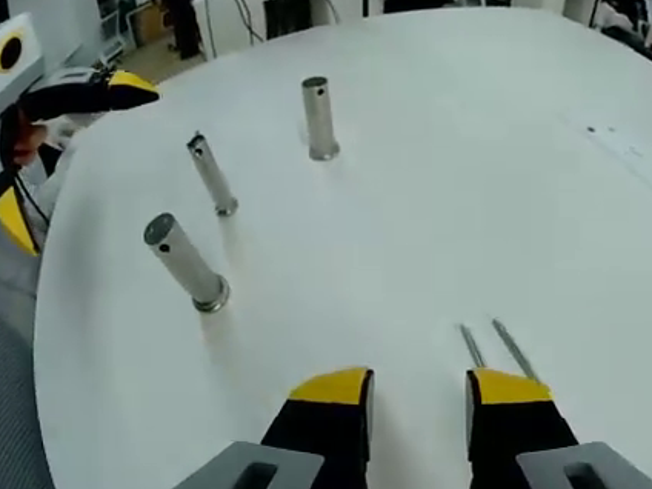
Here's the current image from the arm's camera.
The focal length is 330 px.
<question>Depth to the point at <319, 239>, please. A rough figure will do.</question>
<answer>The depth is 8 inches.</answer>
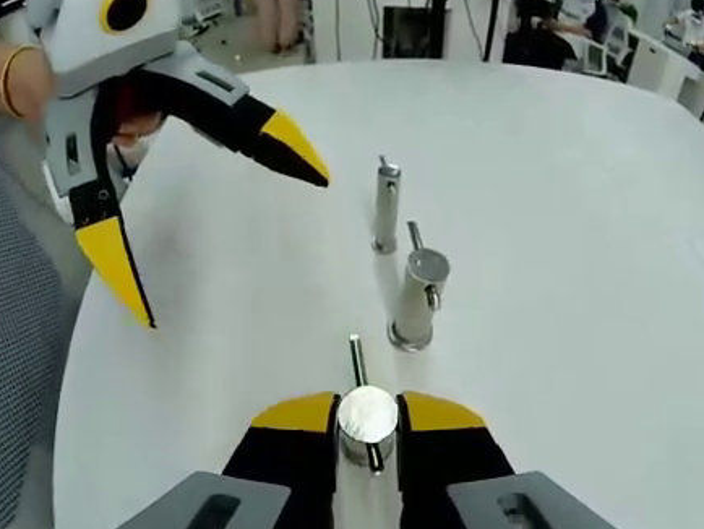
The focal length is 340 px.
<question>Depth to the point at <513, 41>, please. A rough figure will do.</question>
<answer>The depth is 69 inches.</answer>
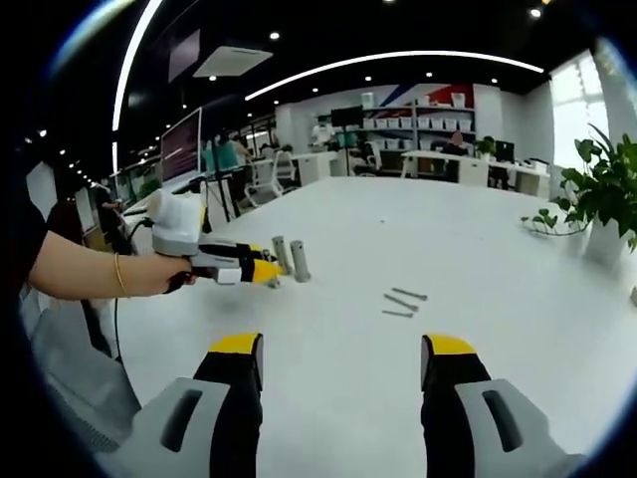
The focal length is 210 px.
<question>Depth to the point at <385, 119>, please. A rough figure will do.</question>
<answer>The depth is 181 inches.</answer>
